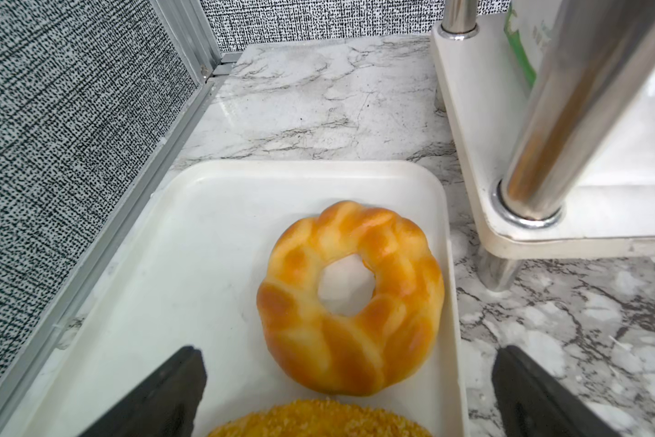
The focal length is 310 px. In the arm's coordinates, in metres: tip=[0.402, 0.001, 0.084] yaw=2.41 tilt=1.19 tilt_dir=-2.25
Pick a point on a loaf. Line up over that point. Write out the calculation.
Loaf: at (316, 427)
Spot straight below the gripper: (355, 394)
Offset right in the image ≈ -0.014 m
Offset up in the image ≈ -0.013 m
Image right, in the arm's axes = (cos(yaw), sin(yaw)) = (cos(2.41), sin(2.41)) = (-0.744, 0.668)
Image up, in the arm's axes = (-sin(yaw), cos(yaw)) = (-0.668, -0.744)
Move = offset right · image right + offset up · image up = -0.014 · (-0.744, 0.668) + (-0.013) · (-0.668, -0.744) = (0.019, 0.000) m
New position = tip + move = (0.402, 0.001) + (0.019, 0.000) = (0.421, 0.001) m
Length of the move = √(0.019² + 0.000²) = 0.019 m
Lined up already (within 0.02 m)? 0.019 < 0.02, so yes
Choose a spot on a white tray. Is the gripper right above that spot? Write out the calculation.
White tray: at (203, 238)
Spot straight below the gripper: (355, 394)
Offset right in the image ≈ -0.112 m
Offset up in the image ≈ 0.096 m
Image right, in the arm's axes = (cos(yaw), sin(yaw)) = (cos(2.41), sin(2.41)) = (-0.744, 0.668)
Image up, in the arm's axes = (-sin(yaw), cos(yaw)) = (-0.668, -0.744)
Move = offset right · image right + offset up · image up = -0.112 · (-0.744, 0.668) + 0.096 · (-0.668, -0.744) = (0.019, -0.146) m
New position = tip + move = (0.402, 0.001) + (0.019, -0.146) = (0.421, -0.145) m
Length of the move = √(0.019² + (-0.146)²) = 0.147 m
Lined up (within 0.02 m)? 0.147 ≥ 0.02, so no
